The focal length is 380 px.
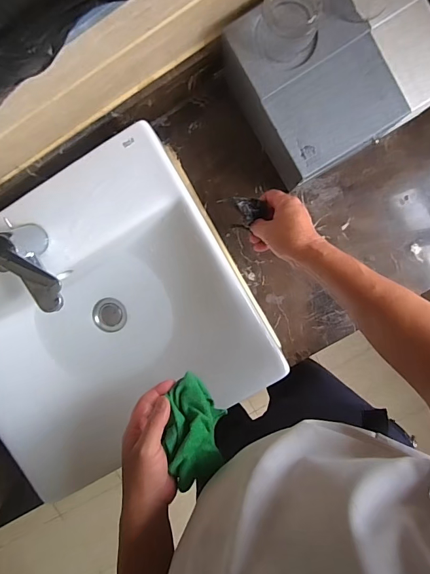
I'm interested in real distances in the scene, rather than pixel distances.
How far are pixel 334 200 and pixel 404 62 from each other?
0.699 feet

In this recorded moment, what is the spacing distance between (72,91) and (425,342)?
524 mm

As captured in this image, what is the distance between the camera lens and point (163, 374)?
65.3 centimetres

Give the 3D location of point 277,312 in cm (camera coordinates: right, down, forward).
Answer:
(11.3, 4.8, 69.3)

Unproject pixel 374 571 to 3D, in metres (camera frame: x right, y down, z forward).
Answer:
(0.095, 0.170, 0.220)

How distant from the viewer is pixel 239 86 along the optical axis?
25.48 inches

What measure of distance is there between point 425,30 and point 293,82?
0.185 m

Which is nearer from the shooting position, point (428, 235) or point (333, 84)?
point (333, 84)

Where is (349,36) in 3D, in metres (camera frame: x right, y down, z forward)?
(0.177, -0.328, 0.518)

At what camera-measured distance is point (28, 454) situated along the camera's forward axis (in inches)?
24.37

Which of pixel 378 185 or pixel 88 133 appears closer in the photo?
pixel 88 133

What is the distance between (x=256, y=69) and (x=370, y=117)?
168 millimetres

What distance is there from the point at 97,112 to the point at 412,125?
19.98 inches

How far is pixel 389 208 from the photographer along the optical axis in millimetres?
671

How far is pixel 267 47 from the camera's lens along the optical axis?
0.529 meters

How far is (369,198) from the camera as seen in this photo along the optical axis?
66.9cm

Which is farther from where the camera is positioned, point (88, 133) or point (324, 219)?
point (324, 219)

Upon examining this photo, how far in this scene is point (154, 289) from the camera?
0.649 m

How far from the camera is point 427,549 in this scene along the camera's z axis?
0.220m

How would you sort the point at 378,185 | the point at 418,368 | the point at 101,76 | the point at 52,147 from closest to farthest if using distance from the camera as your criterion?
the point at 418,368
the point at 101,76
the point at 52,147
the point at 378,185

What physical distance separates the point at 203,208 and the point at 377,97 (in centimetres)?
30.9

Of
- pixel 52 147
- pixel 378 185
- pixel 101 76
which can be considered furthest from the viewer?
pixel 378 185

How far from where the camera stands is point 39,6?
12.58 inches
